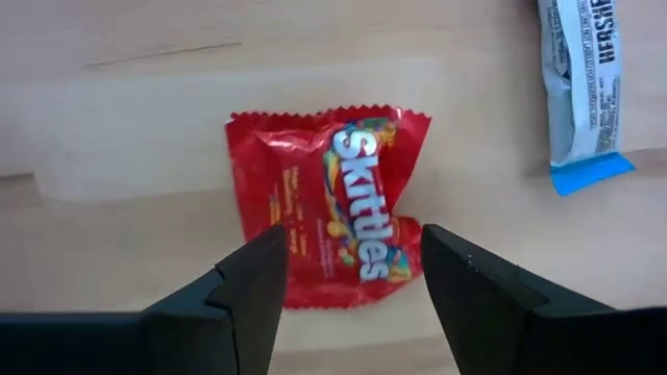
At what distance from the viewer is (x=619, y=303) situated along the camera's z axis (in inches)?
6.09

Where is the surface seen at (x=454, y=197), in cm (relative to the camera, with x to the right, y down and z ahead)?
(5.1, 0.5, 14.1)

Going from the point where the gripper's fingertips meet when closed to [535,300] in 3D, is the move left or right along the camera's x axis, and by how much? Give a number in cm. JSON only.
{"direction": "right", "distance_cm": 2.6}

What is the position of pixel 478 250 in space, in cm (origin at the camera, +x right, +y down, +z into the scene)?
(3.6, 1.6, 8.4)

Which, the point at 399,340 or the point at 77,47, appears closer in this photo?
the point at 77,47

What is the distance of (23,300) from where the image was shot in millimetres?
137

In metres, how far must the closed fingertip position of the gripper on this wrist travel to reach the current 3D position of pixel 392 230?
0.019

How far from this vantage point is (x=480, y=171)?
13.9 centimetres

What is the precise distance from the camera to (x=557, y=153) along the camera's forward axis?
0.129 m

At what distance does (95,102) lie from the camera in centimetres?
12.5

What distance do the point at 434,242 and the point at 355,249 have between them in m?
0.040

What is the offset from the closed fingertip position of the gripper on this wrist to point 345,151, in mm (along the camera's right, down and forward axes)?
(-6, -31, 13)

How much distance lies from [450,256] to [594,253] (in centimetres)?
11.0

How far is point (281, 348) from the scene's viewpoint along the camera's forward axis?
148 mm

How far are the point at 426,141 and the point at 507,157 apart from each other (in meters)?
0.035

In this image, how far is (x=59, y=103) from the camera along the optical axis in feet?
0.409

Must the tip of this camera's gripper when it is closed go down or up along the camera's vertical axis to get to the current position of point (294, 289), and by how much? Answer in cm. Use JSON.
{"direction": "down", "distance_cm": 2.4}

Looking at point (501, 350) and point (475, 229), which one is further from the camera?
point (475, 229)

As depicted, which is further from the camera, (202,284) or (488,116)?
(488,116)

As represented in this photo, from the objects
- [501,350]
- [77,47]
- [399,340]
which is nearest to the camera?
[501,350]

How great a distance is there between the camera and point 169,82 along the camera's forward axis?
0.126 metres

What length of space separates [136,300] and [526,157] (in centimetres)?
17.3

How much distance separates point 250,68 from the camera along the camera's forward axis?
4.98 inches

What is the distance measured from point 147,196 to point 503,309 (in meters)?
0.127

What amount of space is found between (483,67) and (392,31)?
0.038m

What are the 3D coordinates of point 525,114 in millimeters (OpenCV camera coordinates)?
(78, -29, 136)

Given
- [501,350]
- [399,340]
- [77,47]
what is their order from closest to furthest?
[501,350] < [77,47] < [399,340]
